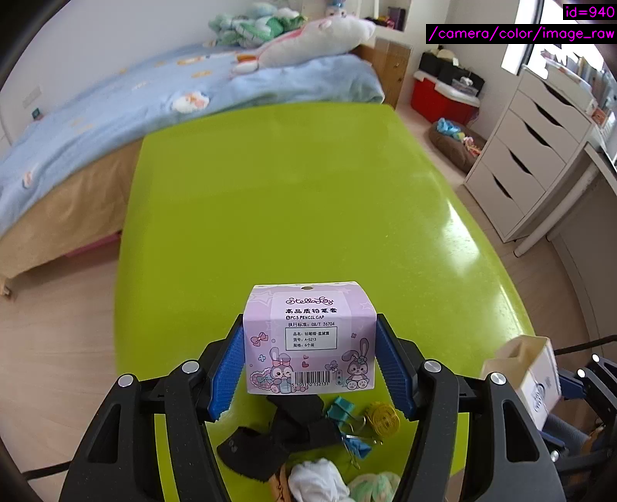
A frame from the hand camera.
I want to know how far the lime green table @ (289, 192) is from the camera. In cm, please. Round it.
26 cm
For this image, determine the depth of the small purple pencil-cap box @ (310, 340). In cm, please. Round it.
11 cm
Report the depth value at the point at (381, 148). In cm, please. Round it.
32 cm
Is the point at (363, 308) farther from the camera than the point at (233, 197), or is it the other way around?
The point at (233, 197)
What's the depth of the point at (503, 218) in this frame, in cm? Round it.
75 cm
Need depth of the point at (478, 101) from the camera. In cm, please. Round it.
99 cm
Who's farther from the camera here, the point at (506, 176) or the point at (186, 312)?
The point at (506, 176)
